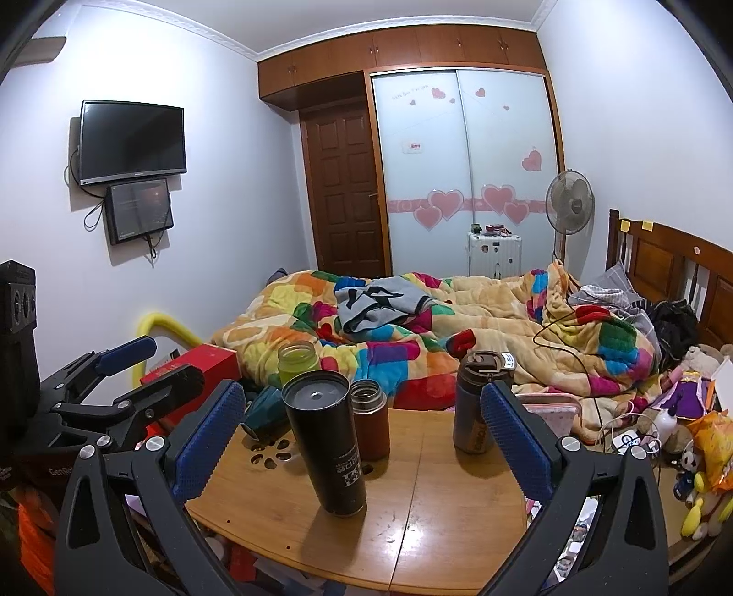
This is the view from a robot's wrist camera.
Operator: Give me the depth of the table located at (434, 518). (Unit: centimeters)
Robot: Its depth is about 27.9 cm.
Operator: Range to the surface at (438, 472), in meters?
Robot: The surface at (438, 472) sits about 0.354 m away.
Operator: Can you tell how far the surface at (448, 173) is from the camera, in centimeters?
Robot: Depth: 198.4 cm.
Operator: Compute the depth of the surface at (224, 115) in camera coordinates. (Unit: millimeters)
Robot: 1619 mm from the camera.
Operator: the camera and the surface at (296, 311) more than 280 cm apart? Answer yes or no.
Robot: No
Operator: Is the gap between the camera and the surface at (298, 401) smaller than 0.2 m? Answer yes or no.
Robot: No
